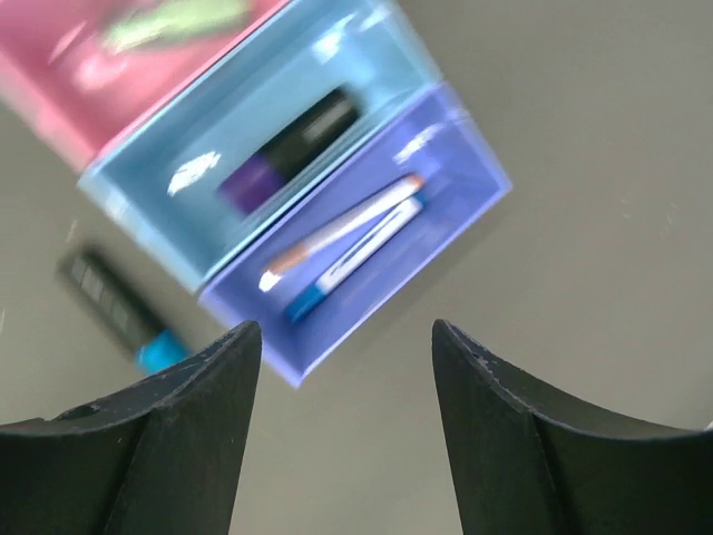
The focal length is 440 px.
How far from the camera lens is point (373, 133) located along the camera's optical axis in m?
0.23

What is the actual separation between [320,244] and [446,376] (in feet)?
0.60

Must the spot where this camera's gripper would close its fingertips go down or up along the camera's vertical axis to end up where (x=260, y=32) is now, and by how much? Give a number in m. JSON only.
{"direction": "up", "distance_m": 0.137}

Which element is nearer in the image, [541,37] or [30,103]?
[30,103]

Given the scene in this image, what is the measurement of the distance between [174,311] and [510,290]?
0.831 feet

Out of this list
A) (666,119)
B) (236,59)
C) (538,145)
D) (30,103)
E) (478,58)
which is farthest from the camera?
(666,119)

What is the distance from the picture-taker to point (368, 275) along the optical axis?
0.30 meters

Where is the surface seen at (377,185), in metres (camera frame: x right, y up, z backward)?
(0.014, 0.060, -0.304)

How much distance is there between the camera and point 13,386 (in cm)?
28.0

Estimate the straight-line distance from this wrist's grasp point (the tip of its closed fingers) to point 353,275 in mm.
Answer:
160

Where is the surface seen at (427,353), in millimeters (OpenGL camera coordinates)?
(56, -65, -343)

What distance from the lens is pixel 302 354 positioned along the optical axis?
0.871 feet

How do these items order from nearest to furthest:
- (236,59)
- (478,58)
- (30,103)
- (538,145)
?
1. (236,59)
2. (30,103)
3. (478,58)
4. (538,145)

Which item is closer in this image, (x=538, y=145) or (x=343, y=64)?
(x=343, y=64)

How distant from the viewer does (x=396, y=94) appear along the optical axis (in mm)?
286

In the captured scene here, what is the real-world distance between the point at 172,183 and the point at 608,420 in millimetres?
271

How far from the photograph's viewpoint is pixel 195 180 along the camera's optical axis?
0.28 meters

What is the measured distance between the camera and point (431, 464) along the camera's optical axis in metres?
0.36

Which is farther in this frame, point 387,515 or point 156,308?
point 387,515

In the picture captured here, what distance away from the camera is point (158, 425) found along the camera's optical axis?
0.07m

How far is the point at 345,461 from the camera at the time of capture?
34.5cm

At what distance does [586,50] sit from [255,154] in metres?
0.26

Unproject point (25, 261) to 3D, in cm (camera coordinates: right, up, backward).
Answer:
(-20.6, 0.6, -26.8)

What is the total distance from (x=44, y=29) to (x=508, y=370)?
11.93 inches

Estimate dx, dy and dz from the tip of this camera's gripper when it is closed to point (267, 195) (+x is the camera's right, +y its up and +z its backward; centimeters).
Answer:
(-5.2, 6.8, -12.5)

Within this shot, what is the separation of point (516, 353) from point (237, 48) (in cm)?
30.1

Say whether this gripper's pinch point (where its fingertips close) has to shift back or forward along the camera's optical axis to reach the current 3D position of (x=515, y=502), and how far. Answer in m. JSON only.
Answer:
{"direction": "back", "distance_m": 0.074}
